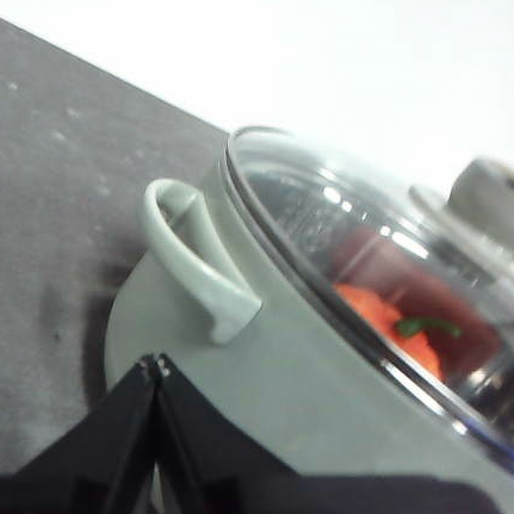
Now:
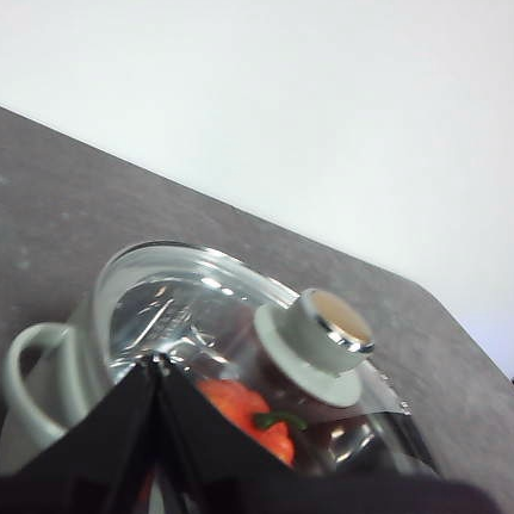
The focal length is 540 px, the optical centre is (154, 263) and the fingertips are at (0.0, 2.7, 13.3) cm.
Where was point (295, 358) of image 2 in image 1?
[470, 232]
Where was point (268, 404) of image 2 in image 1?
[407, 312]
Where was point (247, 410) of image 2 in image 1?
[385, 317]
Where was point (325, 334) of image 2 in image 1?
out of view
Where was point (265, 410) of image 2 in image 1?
[402, 320]
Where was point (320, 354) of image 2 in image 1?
[503, 224]
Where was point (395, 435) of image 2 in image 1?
out of view
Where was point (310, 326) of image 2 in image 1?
[494, 187]
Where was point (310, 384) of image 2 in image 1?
[491, 259]
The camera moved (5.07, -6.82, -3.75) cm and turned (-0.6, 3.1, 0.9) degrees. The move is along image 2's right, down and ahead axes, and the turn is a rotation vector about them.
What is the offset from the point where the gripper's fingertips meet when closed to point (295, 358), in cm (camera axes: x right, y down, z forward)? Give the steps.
Same point in image 1: (470, 232)
Lens distortion: small
With the camera's turn undone = (470, 232) rotated by (0.6, -3.1, -0.9) degrees = (432, 223)
Disparity in x = 432 - 295 = 137 px
Pixels from centre = 432 - 154 = 278 px
Depth = (focal length * move right - pixels from centre * move ahead) / disparity = (540 * 5.07 - 278 * (-3.75)) / 137 = (2737.8 - (-1042.5)) / 137 = 3780.3 / 137 = 27.6 cm
Right of the camera = (x - centre x) * depth / focal length = (295 - 154) * 27.6 / 540 = 7.2 cm
Down from the camera = (y - centre y) * depth / focal length = (358 - 263) * 27.6 / 540 = 4.9 cm
Offset = (right, down, depth) - fingertips = (7.2, 4.9, 27.6) - (0.0, 2.7, 13.3) = (7.2, 2.2, 14.3) cm
Would closing now pinch that exact spot? no
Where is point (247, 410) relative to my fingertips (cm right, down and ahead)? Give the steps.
Same point in image 1: (385, 317)
Lens distortion: small
With the camera's turn undone = (385, 317) rotated by (0.6, -3.1, -0.9) degrees = (352, 307)
Disparity in x = 352 - 247 = 105 px
Pixels from centre = 352 - 154 = 198 px
Depth = (focal length * move right - pixels from centre * move ahead) / disparity = (540 * 5.07 - 198 * (-3.75)) / 105 = (2737.8 - (-742.5)) / 105 = 3480.3 / 105 = 33.1 cm
Right of the camera = (x - centre x) * depth / focal length = (247 - 154) * 33.1 / 540 = 5.7 cm
Down from the camera = (y - centre y) * depth / focal length = (410 - 263) * 33.1 / 540 = 9.0 cm
Offset = (right, down, depth) - fingertips = (5.7, 9.0, 33.1) - (0.0, 2.7, 13.3) = (5.7, 6.3, 19.8) cm
Would closing now pinch that exact spot? no
